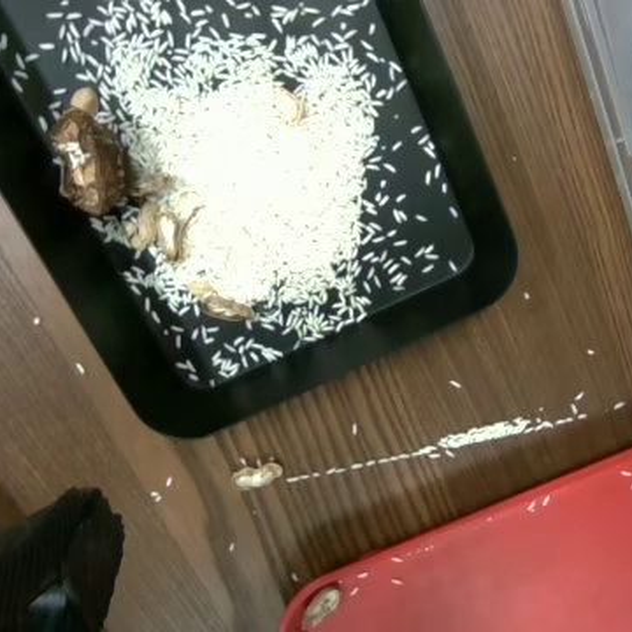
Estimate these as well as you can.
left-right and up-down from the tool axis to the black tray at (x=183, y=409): 103 mm left, then 93 mm down
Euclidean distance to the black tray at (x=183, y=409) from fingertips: 213 mm
